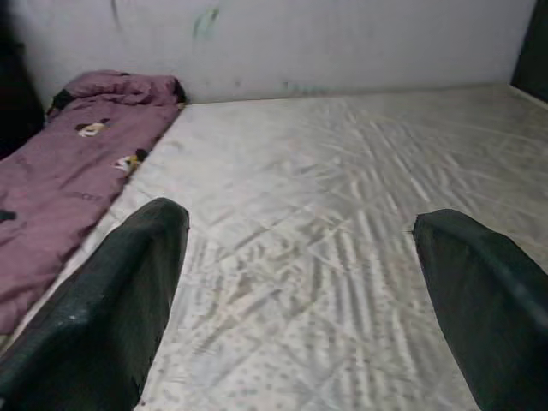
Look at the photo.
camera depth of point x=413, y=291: 55.7 centimeters.
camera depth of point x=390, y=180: 82.4 centimeters.
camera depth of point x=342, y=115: 116.7 centimeters.
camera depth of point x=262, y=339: 50.5 centimeters.
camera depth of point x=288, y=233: 69.3 centimeters.
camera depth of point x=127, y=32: 123.6 centimeters.
